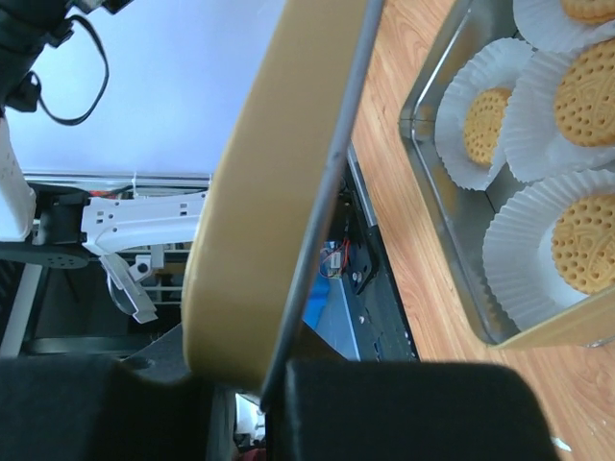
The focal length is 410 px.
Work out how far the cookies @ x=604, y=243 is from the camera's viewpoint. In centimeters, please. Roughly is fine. 20
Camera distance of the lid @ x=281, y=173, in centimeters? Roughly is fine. 6
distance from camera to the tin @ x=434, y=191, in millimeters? 291
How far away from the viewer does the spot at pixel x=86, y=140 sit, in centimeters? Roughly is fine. 76
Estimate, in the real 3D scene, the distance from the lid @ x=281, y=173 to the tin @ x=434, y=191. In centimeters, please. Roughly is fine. 25
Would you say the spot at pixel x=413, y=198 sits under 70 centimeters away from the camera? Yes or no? yes
